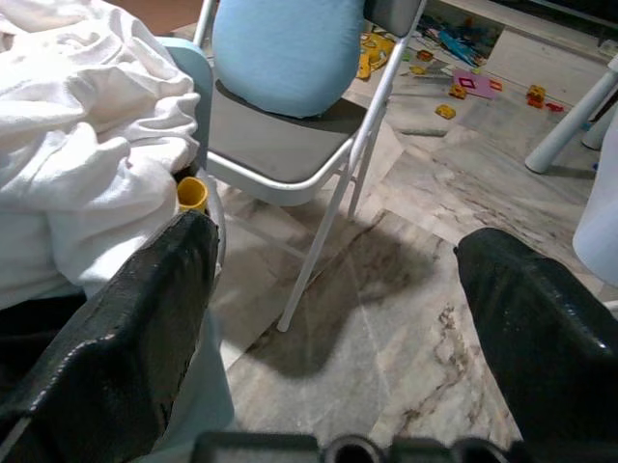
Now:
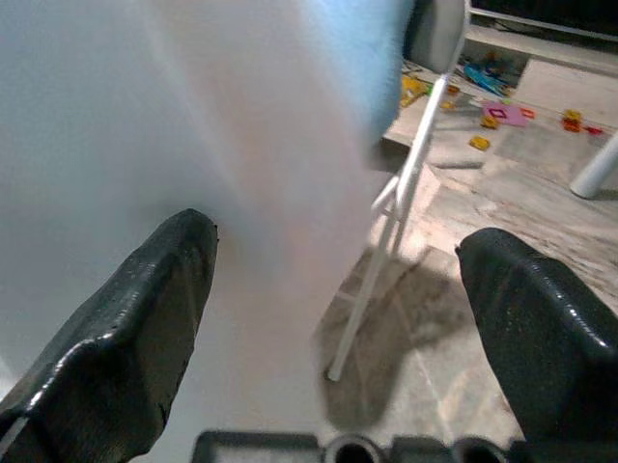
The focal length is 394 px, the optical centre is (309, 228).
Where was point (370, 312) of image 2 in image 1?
[322, 269]
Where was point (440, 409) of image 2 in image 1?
[378, 360]
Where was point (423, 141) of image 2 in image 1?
[378, 106]
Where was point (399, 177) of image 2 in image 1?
[354, 139]
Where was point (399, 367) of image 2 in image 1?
[344, 322]
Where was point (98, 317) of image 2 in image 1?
on the gripper
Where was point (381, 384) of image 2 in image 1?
[327, 336]
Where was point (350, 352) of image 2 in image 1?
[299, 306]
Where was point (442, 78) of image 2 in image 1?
[401, 42]
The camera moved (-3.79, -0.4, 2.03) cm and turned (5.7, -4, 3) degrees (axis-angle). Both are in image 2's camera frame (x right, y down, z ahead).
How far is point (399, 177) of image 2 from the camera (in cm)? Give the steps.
In image 1: (354, 139)
Lens distortion: small
Corrected for the turn = (354, 139) rotated by (-5.7, 4, -3) degrees = (377, 176)
Disparity in x = 377 − 399 = -22 px
Pixels from centre = 377 − 309 = 68 px
Depth = (focal length × move right − pixels from centre × move ahead) / disparity = (394 × (-3.79) − 68 × 2.03) / (-22) = (-1493.26 − 138.04) / (-22) = -1631.3 / (-22) = 74.1 cm
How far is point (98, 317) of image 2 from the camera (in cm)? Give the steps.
In image 1: it moves with the camera, so can't triangulate
Depth by eye ≈ 5.9 cm
